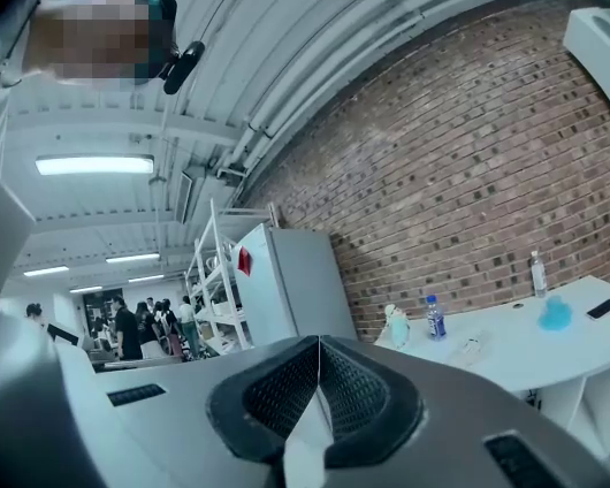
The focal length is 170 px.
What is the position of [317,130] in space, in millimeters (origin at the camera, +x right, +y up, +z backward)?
(93, 984, -1369)

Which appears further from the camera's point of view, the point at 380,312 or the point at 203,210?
the point at 203,210

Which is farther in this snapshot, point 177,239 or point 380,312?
point 177,239

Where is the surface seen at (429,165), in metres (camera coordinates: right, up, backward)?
(0.688, 0.450, -0.796)

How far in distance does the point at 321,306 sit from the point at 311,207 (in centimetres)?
82.6

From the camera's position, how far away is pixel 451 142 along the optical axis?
0.690 metres

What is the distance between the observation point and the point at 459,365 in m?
0.342

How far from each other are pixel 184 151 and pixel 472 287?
9.240 feet

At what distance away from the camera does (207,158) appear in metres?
1.948

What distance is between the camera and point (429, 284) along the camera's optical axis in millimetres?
839

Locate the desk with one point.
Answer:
(547,344)

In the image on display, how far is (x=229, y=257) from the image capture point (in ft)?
4.468

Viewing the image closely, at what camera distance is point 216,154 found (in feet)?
6.378

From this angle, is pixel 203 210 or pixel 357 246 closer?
pixel 357 246

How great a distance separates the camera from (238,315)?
1207mm

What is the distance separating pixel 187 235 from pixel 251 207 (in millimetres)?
2551

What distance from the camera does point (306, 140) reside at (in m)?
1.461

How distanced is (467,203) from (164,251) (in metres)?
5.387
